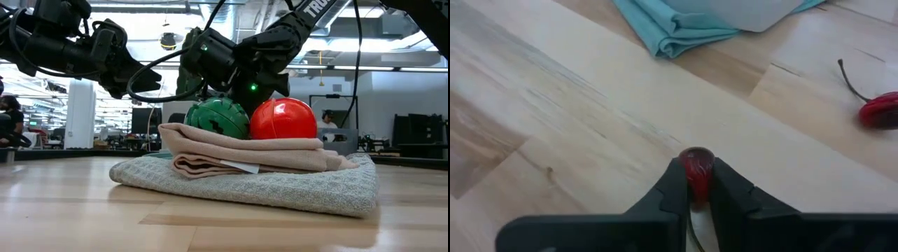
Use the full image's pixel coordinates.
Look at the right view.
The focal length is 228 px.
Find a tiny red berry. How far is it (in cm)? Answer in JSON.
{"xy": [696, 168], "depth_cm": 9.7}
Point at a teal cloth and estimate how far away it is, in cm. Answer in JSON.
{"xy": [674, 28], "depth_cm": 13.7}
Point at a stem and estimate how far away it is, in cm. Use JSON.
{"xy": [851, 87], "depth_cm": 14.0}
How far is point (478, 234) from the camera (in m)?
0.100
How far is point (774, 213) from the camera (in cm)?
5.7
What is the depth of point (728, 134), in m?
0.124
